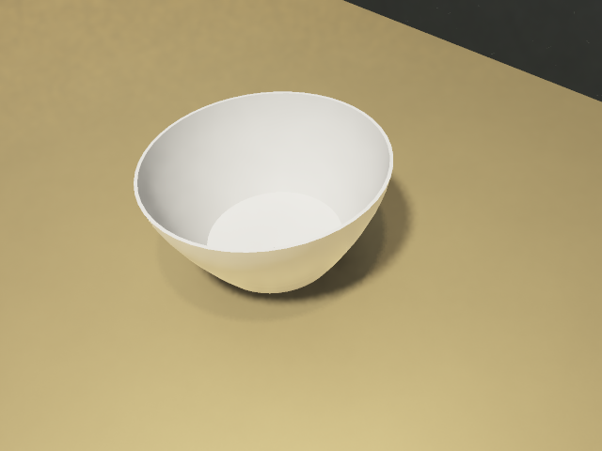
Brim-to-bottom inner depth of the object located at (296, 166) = 5.7 centimetres
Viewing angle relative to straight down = 47 deg
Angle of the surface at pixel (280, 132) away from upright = 23 deg
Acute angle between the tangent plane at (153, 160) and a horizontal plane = 76 deg
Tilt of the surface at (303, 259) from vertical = 20 deg
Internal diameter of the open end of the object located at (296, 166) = 13.2 centimetres
